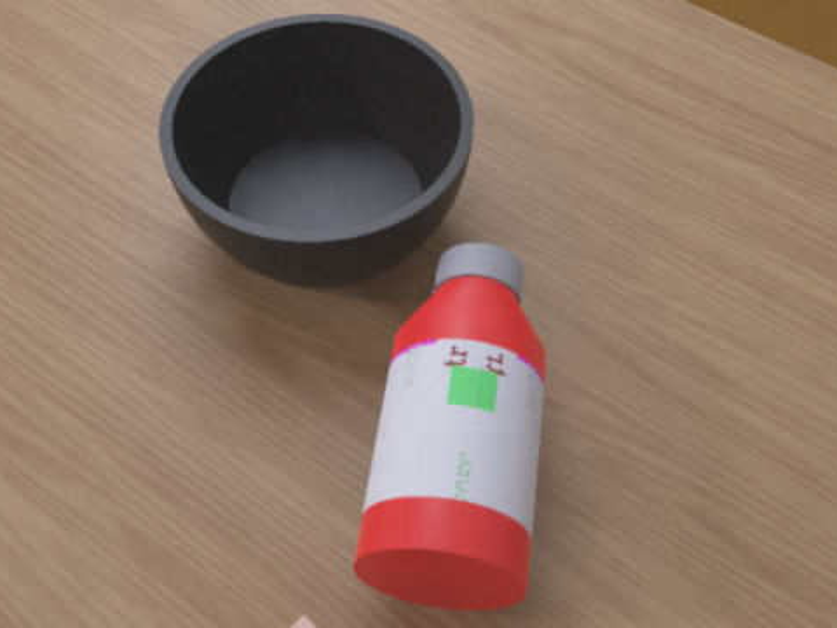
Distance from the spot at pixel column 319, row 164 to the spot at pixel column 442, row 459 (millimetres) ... 164 mm
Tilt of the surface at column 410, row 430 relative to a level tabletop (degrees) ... 34 degrees
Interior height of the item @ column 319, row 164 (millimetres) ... 45 mm
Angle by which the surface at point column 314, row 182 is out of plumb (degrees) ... 90 degrees
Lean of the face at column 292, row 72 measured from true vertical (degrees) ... 14 degrees
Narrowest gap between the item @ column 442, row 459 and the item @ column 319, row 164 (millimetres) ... 10 mm
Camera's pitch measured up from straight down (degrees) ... 34 degrees
